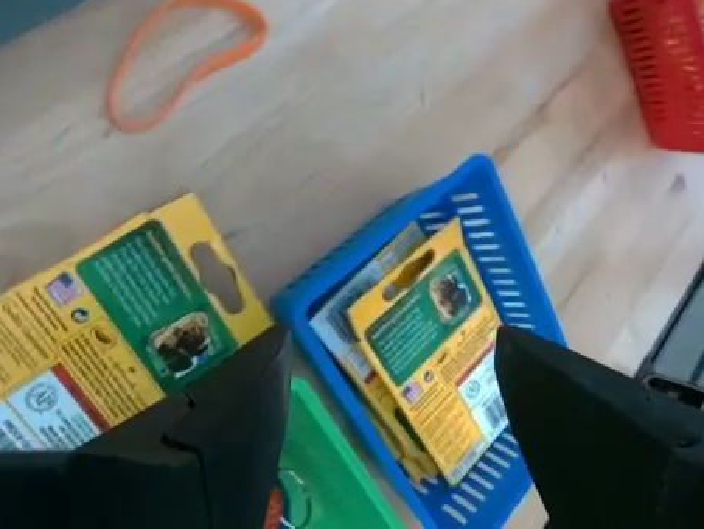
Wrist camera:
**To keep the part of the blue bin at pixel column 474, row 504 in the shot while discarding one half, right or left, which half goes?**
Left

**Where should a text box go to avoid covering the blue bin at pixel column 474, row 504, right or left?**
Left

